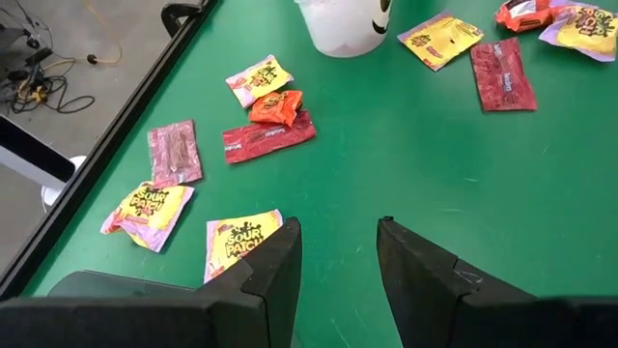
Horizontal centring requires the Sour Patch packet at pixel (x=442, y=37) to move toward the left.
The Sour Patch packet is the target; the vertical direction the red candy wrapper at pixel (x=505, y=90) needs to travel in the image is up.
